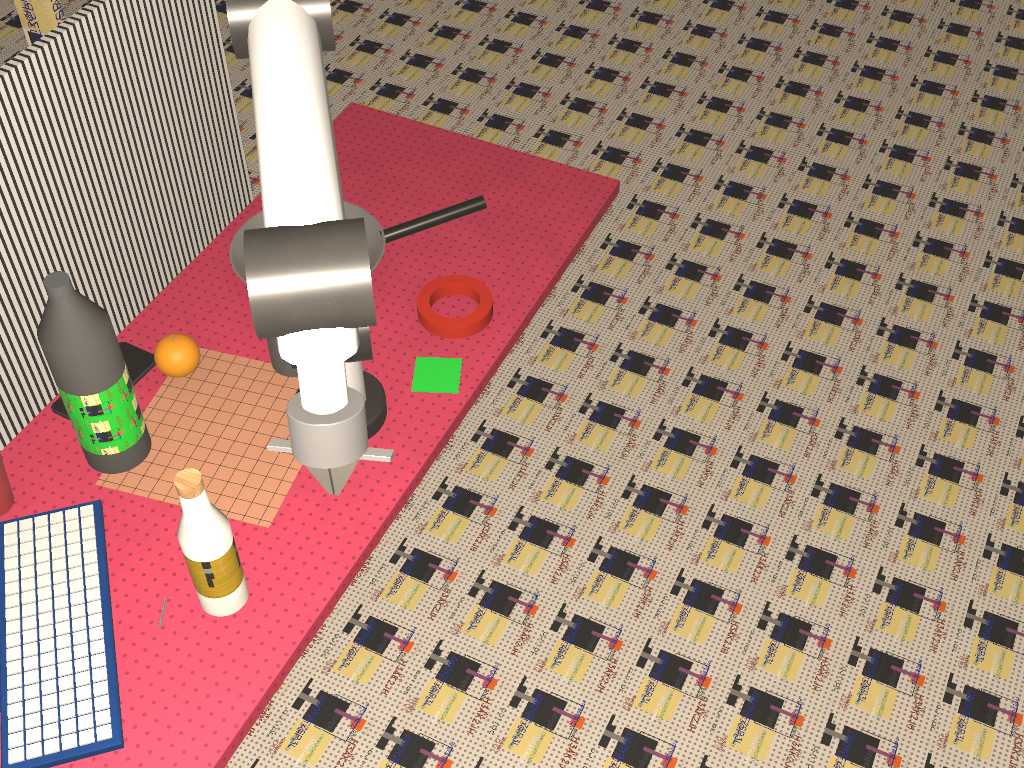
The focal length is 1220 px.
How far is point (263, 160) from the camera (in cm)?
113.9
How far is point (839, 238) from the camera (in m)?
3.21
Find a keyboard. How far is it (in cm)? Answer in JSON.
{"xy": [57, 640], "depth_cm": 145.1}
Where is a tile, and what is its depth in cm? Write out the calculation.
Pixel: (437, 375)
Edge pixels: (414, 374), (459, 376)
Span in the image = sqrt((459 - 414)^2 + (376 - 374)^2) = 45 px
Physical span ≈ 6.5 cm
Distance = focal length * physical span / span in the image = 1220 * 6.5 / 45 = 176.2 cm
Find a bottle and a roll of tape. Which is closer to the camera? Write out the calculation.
Bottle: at (92, 378), depth ≈ 151.3 cm
Roll of tape: at (455, 324), depth ≈ 180.5 cm
Depths: 151.3 < 180.5
Closer to the camera: bottle
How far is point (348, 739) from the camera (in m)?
2.25
